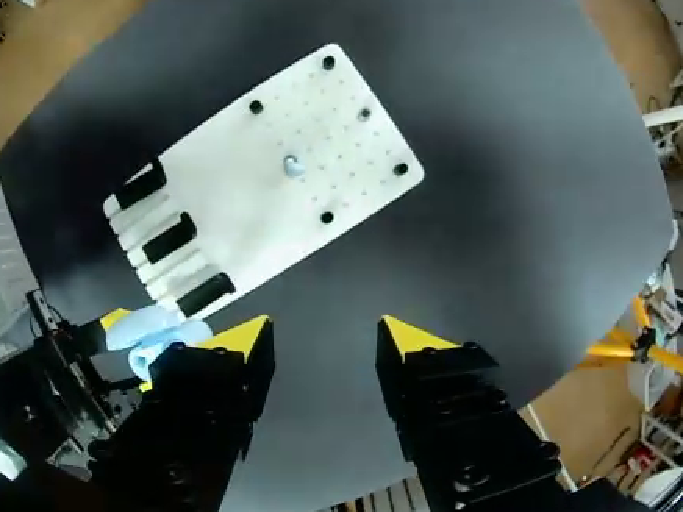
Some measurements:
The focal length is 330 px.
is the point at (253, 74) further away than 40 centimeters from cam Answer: No
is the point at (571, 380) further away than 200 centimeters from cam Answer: No
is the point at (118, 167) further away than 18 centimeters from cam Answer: Yes
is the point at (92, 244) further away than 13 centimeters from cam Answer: Yes
